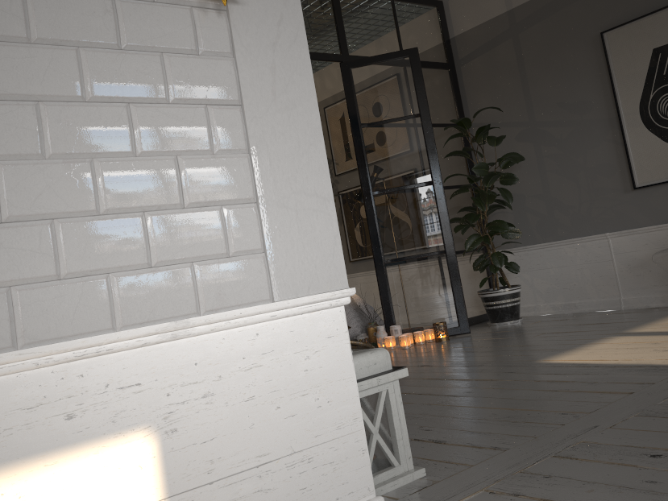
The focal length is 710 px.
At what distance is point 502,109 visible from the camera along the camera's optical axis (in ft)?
20.5

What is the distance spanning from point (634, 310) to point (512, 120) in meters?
1.89

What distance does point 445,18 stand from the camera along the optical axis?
6.59 metres

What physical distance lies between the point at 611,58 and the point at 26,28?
4.95m

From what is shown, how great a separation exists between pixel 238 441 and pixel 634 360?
247cm

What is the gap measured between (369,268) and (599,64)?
3.32 meters

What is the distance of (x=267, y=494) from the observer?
64.4 inches

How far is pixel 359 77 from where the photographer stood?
571cm

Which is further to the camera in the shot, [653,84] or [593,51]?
[593,51]

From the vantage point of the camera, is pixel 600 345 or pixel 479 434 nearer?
pixel 479 434

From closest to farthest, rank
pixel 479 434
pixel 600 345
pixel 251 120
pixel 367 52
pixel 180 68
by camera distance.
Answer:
pixel 180 68 < pixel 251 120 < pixel 479 434 < pixel 600 345 < pixel 367 52

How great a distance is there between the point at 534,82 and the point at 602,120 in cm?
70

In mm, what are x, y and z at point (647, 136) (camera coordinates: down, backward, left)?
(-843, -5257, -2313)

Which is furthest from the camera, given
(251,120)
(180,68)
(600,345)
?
(600,345)

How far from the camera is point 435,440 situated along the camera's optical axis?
2.57m

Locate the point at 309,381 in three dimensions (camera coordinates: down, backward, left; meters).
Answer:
(0.31, -1.74, 0.06)

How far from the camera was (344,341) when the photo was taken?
5.99 ft

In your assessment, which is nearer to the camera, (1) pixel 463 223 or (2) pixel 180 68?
(2) pixel 180 68

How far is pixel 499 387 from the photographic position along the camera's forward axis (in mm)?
3331

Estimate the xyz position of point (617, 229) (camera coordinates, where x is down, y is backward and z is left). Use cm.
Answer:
(-17, -556, -219)

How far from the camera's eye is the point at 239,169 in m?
1.66

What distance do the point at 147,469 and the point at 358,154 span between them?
444cm

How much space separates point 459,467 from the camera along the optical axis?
7.30ft
